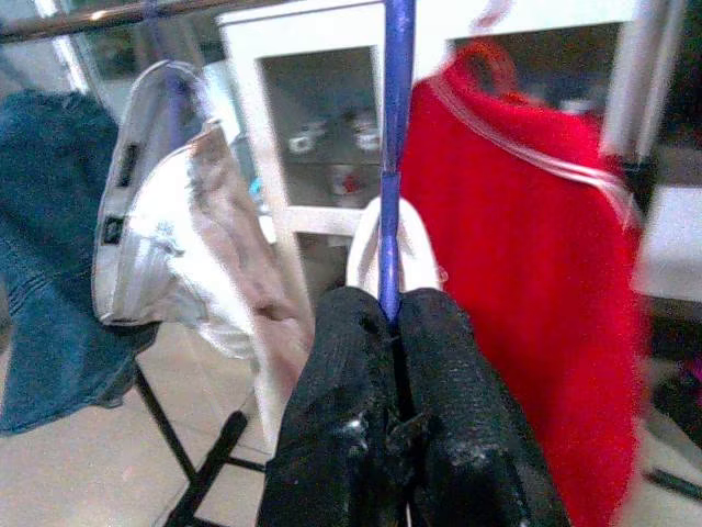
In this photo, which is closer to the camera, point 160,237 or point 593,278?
point 593,278

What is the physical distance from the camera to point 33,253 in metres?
0.434

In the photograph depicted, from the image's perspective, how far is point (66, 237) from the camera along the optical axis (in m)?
0.492

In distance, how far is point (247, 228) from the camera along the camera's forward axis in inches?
17.34

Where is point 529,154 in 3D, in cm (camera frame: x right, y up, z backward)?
(11.3, 6.7, -28.4)

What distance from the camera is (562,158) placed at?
0.263 meters

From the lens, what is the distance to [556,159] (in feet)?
0.873

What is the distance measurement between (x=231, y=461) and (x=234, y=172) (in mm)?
746

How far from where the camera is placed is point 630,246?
9.44 inches

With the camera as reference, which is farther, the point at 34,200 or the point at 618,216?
the point at 34,200

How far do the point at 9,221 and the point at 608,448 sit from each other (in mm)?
542

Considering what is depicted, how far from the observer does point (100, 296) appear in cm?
44.7

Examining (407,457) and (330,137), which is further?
(330,137)

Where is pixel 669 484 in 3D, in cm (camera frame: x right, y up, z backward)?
(58.4, -41.7, -82.1)

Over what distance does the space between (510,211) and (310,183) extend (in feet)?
2.207

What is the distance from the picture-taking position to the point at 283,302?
18.12 inches

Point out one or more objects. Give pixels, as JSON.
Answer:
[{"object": "blue hanger", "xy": [394, 144]}]

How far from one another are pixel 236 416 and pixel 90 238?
2.049 ft
